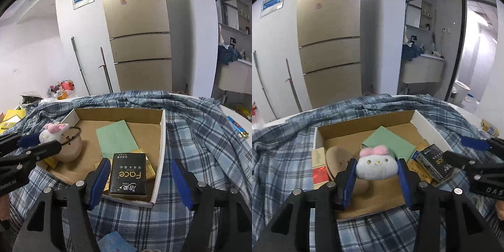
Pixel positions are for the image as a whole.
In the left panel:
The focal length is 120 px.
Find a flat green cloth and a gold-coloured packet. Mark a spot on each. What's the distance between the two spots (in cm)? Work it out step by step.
Flat green cloth: pixel (117, 138), depth ≈ 23.8 cm
Gold-coloured packet: pixel (150, 170), depth ≈ 17.0 cm
Gap in the image plane ≈ 7.4 cm
Depth gap = 23.8 − 17.0 = 6.8 cm
Distance = √(gap in the image plane² + depth gap²) = √(7.4² + 6.8²) = 10.0 cm
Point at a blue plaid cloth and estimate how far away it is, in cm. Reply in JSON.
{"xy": [208, 139], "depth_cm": 19.5}
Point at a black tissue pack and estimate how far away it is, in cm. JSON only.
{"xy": [128, 176], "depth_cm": 14.2}
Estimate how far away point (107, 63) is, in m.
1.185
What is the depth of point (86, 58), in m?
1.338
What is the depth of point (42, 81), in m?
1.987
